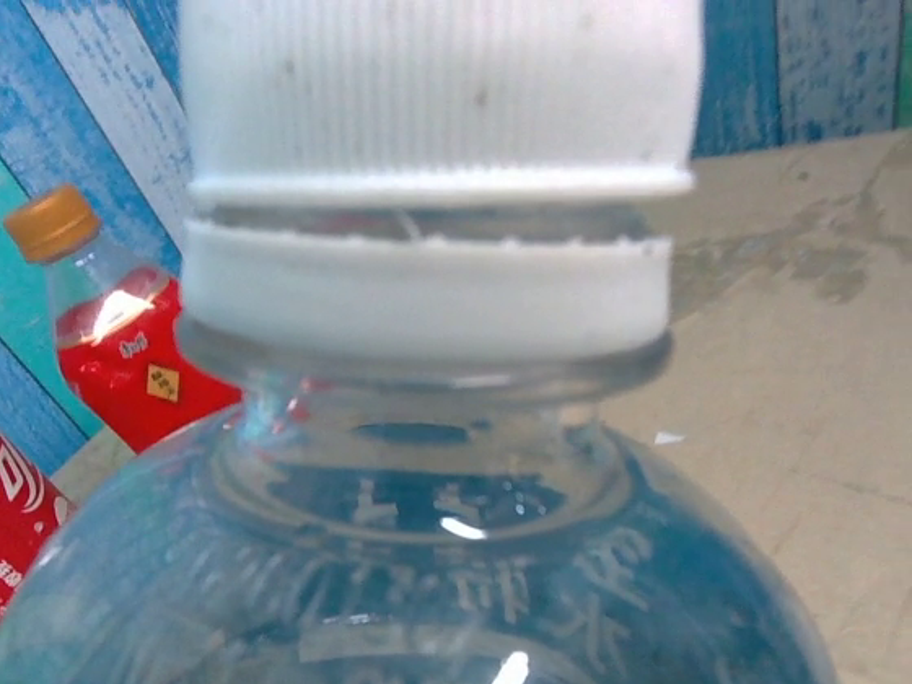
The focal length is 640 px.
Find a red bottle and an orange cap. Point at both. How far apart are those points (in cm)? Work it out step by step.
Red bottle: pixel (114, 300), depth ≈ 23.9 cm
Orange cap: pixel (56, 223), depth ≈ 22.8 cm
Offset across the image ≈ 3.1 cm
Depth offset = 23.9 - 22.8 = 1.1 cm
Distance = √(offset across the image² + depth offset²) = √(3.1² + 1.1²) = 3.3 cm
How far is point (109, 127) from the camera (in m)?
0.586
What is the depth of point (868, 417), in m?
0.291
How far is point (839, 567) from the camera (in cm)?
24.4
